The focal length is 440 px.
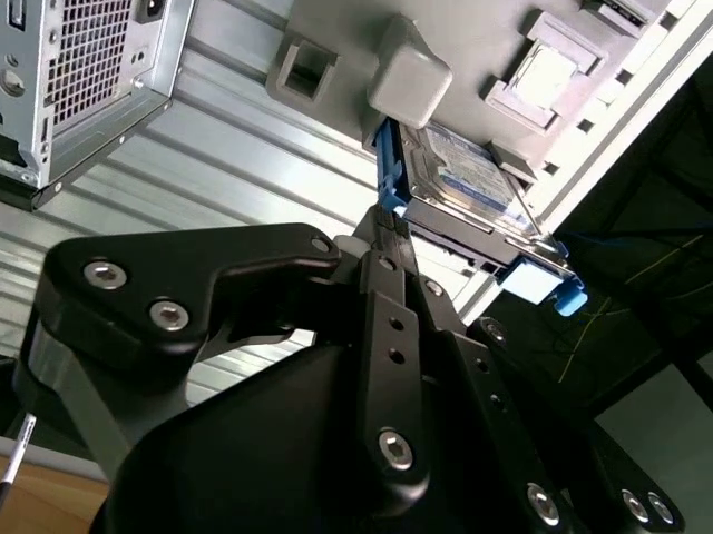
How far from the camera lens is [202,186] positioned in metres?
0.38

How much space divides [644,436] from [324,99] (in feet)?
6.06

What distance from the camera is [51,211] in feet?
1.28

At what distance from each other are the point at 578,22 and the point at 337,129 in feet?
0.59

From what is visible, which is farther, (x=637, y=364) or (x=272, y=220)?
(x=637, y=364)

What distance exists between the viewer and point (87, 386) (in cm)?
6.8

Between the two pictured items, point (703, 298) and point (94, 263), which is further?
point (703, 298)

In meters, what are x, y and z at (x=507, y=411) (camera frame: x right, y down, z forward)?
(0.029, 0.028, 0.084)

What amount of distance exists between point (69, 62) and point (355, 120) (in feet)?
0.62

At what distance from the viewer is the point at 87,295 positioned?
6.7 centimetres

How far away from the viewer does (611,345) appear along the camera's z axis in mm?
1592

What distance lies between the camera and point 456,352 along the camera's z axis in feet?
0.32

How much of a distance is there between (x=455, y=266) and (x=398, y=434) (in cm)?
36.2

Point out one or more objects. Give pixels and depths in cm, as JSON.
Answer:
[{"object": "grey fixture plate", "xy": [468, 33], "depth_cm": 29.6}, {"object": "disk", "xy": [462, 167], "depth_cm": 27.0}]

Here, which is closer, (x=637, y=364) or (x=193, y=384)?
(x=193, y=384)

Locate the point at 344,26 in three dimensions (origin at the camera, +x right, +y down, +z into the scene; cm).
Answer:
(-0.7, -16.2, 29.7)

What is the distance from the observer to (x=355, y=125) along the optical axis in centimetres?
33.7

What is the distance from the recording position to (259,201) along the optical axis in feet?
1.25
